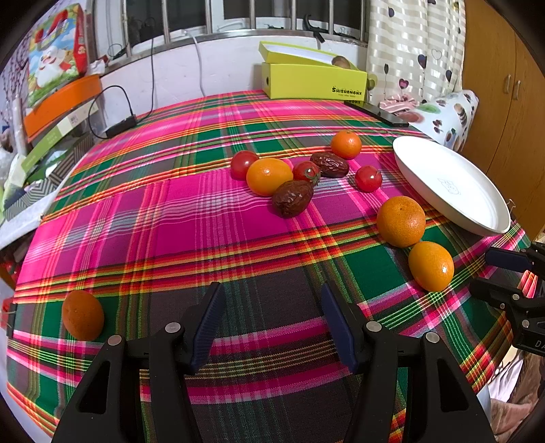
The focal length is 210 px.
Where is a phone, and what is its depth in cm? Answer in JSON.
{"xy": [392, 120], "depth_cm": 34.1}
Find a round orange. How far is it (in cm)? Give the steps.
Position in the image: (265, 174)
Edges: (250, 188), (284, 162)
Apparent span = sqrt((284 - 250)**2 + (188 - 162)**2) = 43 px
Physical span ~ 3.7 cm
Depth = focal length * physical span / apparent span = 210 * 3.7 / 43 = 18.1 cm
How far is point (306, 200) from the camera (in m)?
0.159
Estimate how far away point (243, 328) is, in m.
0.110
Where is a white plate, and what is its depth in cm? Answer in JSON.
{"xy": [449, 182], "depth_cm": 20.2}
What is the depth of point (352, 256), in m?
0.141
